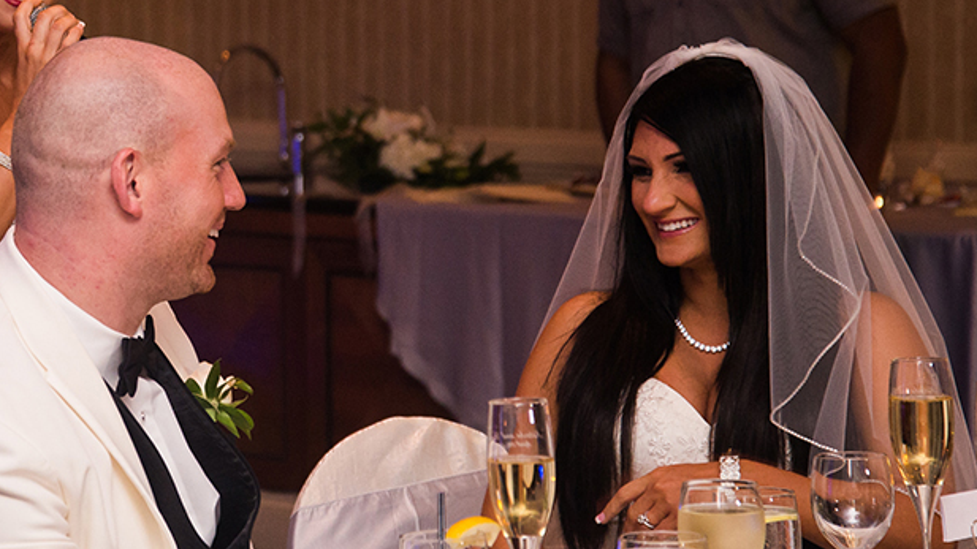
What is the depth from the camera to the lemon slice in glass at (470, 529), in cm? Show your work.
Edges: (447, 530), (500, 532)
True span across the line of sight ≈ 4.6 cm
Span in pixels = √((500 − 447)² + (532 − 530)²) = 53 px
Focal length ≈ 4330 px
Depth = focal length × true span / span in pixels = 4330 × 4.6 / 53 = 375.8 cm
